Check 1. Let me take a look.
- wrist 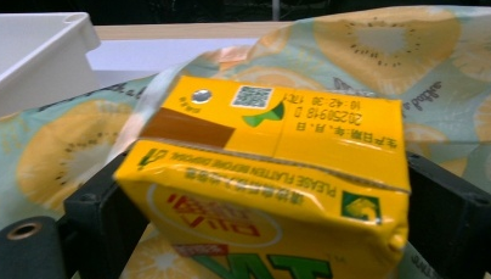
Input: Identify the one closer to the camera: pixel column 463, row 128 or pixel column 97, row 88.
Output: Between pixel column 463, row 128 and pixel column 97, row 88, the one closer to the camera is pixel column 463, row 128.
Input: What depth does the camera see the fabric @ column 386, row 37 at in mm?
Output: The estimated depth of the fabric @ column 386, row 37 from the camera is 102 millimetres.
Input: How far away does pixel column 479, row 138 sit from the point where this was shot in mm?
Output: Pixel column 479, row 138 lies at roughly 109 millimetres from the camera.
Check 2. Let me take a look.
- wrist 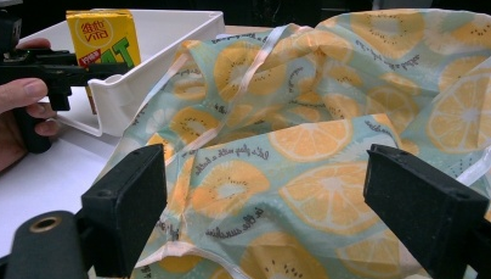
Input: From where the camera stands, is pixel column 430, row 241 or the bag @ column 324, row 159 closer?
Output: Checking pixel column 430, row 241 against the bag @ column 324, row 159, the one with less depth is pixel column 430, row 241.
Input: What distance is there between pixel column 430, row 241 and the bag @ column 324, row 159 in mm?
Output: The direct distance between pixel column 430, row 241 and the bag @ column 324, row 159 works out to 81 millimetres.
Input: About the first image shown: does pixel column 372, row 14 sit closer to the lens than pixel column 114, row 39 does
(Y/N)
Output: Y
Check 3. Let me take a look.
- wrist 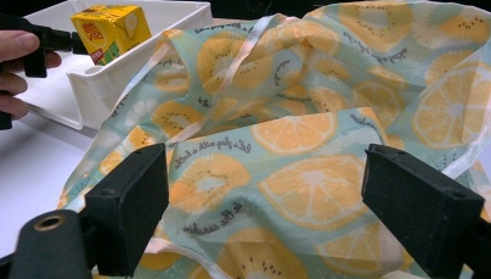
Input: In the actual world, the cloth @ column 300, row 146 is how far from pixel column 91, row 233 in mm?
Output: Taking depth into account, the cloth @ column 300, row 146 and pixel column 91, row 233 are 112 millimetres apart.
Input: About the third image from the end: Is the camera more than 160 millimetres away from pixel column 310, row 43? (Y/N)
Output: N
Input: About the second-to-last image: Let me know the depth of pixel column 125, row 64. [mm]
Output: The distance from the camera to pixel column 125, row 64 is 286 millimetres.
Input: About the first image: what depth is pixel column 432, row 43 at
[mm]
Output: Seen from the camera, pixel column 432, row 43 lies at a depth of 100 millimetres.
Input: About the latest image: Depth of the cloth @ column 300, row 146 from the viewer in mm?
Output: Relative to the camera, the cloth @ column 300, row 146 sits at a depth of 149 millimetres.
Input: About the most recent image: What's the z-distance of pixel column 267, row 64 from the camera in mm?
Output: The camera sees pixel column 267, row 64 at a depth of 212 millimetres.
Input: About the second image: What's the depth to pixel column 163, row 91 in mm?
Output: By my estimate, pixel column 163, row 91 is 225 millimetres from the camera.
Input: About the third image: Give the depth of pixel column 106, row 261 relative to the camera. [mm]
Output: The z-distance from the camera to pixel column 106, row 261 is 66 millimetres.
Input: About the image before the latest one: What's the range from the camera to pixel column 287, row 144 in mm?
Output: The estimated depth of pixel column 287, row 144 from the camera is 162 millimetres.
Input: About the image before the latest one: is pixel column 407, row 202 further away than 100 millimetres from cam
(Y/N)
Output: N
